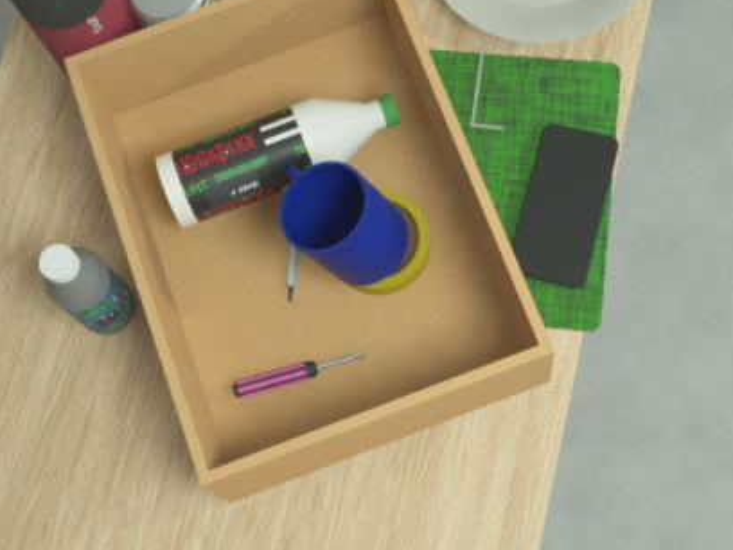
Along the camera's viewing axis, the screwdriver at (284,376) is one hundred eighteen centimetres out.
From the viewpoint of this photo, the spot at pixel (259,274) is one hundred twenty-three centimetres away.
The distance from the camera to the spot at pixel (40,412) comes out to one hundred twenty-one centimetres.
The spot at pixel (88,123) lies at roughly one hundred sixteen centimetres from the camera.
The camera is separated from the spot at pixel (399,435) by one hundred sixteen centimetres.
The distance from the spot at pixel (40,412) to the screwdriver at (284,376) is twenty-three centimetres.
